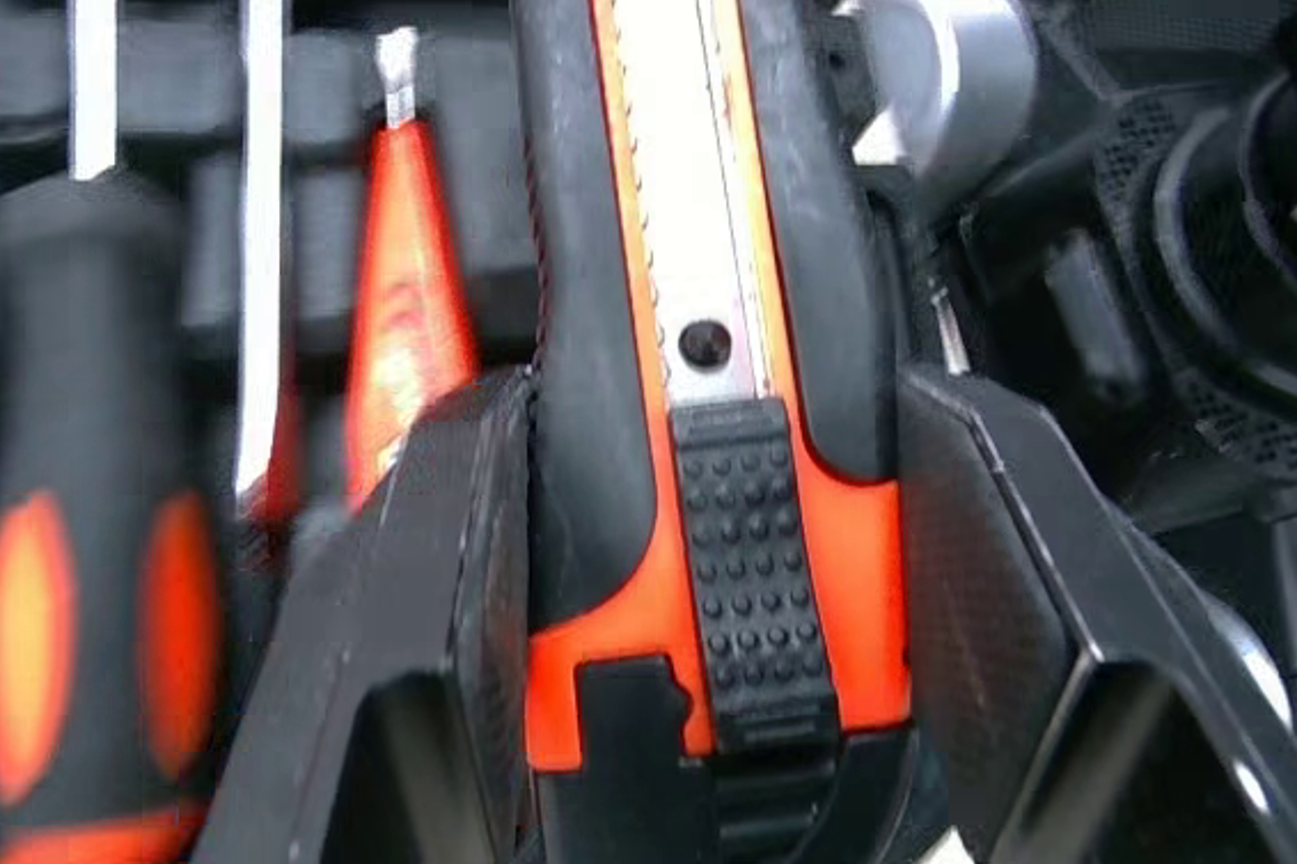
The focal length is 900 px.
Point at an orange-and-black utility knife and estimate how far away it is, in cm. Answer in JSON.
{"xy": [718, 686], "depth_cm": 8.5}
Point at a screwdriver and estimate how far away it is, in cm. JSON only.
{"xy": [413, 349], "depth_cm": 10.9}
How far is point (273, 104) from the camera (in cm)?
12.3
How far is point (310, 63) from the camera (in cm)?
12.5
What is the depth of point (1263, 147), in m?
0.22
